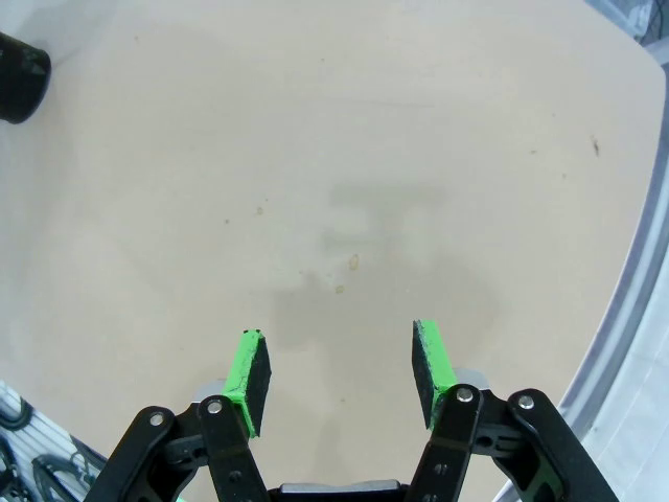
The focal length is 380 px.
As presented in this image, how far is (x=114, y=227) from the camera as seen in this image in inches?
10.68

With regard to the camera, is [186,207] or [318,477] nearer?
[186,207]

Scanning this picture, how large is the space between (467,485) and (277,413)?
0.611 ft

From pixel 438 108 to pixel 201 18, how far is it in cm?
20.2

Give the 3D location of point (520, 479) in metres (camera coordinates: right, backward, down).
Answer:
(0.052, -0.085, 0.062)

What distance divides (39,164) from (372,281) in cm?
31.7

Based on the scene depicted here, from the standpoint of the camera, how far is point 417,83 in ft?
0.833

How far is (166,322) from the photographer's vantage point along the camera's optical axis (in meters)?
0.278

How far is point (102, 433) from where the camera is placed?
0.963ft

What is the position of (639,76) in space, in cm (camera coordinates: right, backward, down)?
(28.4, -24.2, -16.9)

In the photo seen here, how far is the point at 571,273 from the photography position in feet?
0.871

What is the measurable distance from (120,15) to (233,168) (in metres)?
0.194

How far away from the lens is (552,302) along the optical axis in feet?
0.882

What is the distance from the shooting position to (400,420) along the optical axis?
0.927 feet

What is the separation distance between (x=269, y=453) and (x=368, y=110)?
0.284 meters

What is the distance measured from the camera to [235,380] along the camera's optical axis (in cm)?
11.2

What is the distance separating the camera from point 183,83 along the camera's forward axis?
0.258m

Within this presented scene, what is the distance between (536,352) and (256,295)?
22.7 centimetres

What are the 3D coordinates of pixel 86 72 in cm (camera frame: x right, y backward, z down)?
(-22.2, -25.8, -16.5)

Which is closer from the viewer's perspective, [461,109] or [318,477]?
[461,109]
